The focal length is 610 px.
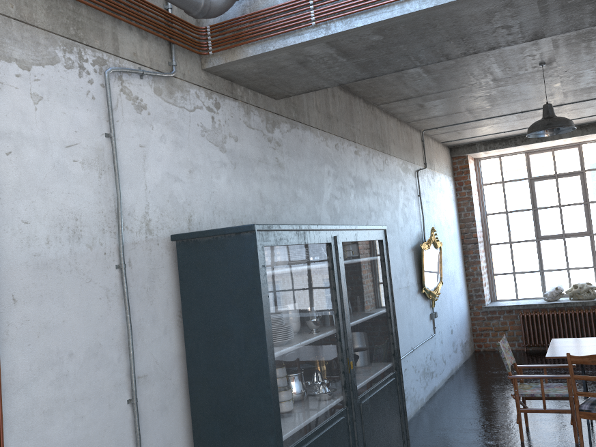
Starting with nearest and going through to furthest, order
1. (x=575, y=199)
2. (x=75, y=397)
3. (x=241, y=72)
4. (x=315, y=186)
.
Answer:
(x=75, y=397) → (x=241, y=72) → (x=315, y=186) → (x=575, y=199)

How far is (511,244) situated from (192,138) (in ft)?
30.8

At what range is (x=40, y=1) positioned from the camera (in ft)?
9.55

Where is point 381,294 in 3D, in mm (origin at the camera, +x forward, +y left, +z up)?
(5212, -722, -611)

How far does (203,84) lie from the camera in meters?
4.11

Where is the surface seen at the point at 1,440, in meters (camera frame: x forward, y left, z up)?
(2.42, 1.18, -0.87)

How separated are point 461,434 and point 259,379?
4.11 metres

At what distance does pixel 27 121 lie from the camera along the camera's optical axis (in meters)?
2.76

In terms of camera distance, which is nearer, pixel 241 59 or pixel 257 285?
pixel 257 285

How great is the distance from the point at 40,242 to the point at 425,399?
6465 millimetres

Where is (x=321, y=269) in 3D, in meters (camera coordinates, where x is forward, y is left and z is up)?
(4.13, -0.16, -0.32)

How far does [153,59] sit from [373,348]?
2.78 m

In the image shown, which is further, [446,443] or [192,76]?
[446,443]

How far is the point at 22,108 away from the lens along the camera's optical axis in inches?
108

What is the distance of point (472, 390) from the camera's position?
8.45 meters

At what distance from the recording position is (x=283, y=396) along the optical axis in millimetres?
3452

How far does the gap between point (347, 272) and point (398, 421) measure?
59.7 inches

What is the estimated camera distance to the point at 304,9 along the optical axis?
12.3ft

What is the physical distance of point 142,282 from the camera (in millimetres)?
3331

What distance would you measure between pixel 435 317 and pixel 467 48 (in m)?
5.44

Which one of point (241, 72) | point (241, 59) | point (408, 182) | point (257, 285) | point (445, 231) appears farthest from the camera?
point (445, 231)

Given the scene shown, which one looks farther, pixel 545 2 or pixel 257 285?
pixel 545 2

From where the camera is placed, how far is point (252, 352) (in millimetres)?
3310
